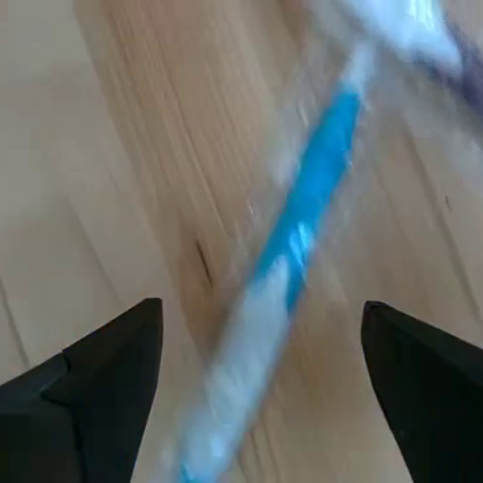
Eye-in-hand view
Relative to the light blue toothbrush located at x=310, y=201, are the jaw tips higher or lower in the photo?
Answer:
lower
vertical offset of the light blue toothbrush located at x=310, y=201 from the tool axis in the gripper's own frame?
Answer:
up by 2.5 centimeters
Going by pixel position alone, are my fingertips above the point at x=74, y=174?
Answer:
no
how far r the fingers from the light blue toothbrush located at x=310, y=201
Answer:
around 3.4 centimeters
